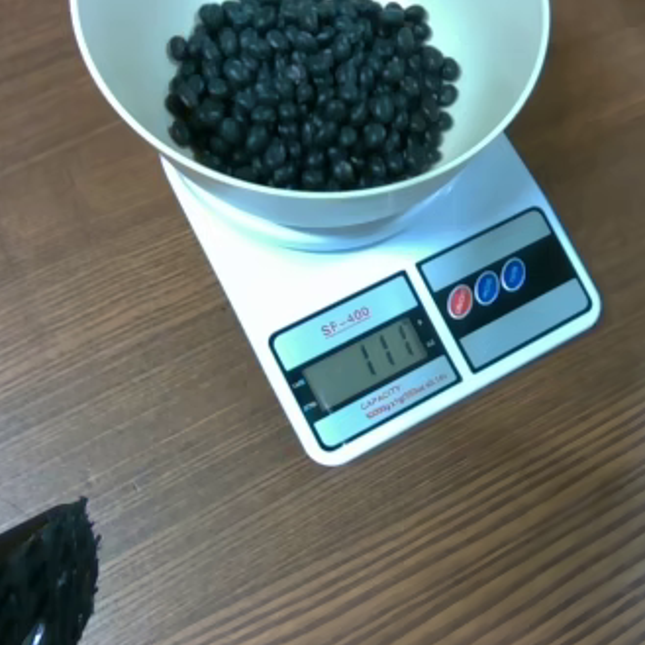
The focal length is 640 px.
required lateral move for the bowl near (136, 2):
left
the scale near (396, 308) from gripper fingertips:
18.9cm
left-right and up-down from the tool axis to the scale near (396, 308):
left: 0.4cm / down: 4.7cm
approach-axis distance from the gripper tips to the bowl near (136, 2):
20.2cm
